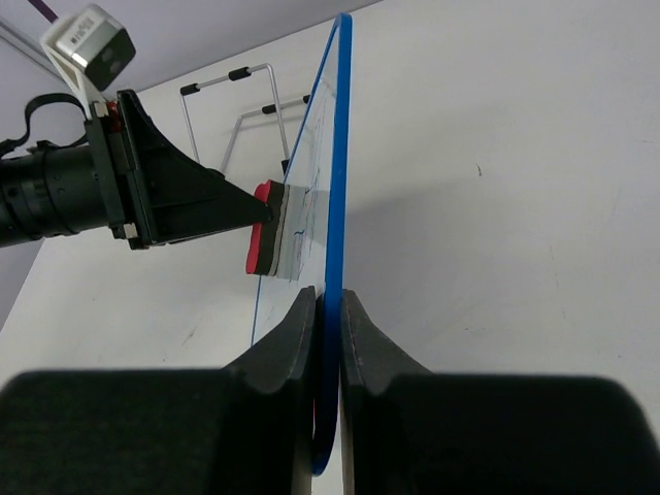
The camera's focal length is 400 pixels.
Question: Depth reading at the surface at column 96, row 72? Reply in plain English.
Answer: About 10.6 inches from the camera.

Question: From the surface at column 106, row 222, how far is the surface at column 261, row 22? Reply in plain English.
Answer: They're about 20.5 inches apart.

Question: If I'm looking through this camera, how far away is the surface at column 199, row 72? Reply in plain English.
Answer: It's about 29.2 inches away.

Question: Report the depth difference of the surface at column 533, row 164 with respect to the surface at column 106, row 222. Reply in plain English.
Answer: 2.7 inches, approximately.

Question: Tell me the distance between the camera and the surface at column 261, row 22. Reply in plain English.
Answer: Close to 25.6 inches.

